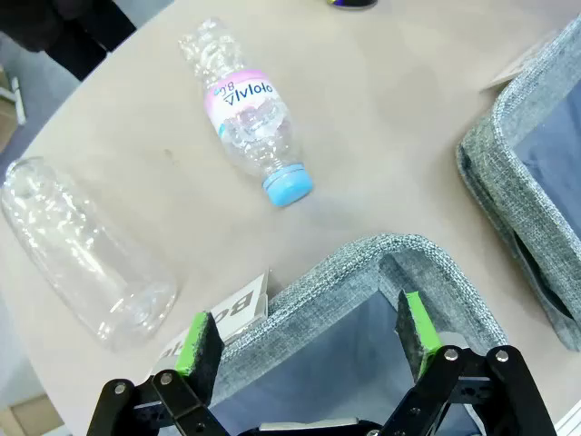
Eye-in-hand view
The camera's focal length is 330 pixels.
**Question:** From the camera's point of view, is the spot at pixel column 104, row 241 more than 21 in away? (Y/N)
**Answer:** N

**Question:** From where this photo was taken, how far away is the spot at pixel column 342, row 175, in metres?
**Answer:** around 0.250 m

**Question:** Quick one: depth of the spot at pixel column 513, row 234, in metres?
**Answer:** around 0.212 m

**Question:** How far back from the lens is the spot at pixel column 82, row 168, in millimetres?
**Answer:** around 291 mm

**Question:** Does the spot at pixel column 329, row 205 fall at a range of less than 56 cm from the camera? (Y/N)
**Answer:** Y

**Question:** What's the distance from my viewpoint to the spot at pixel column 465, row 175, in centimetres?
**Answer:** around 22.8 cm

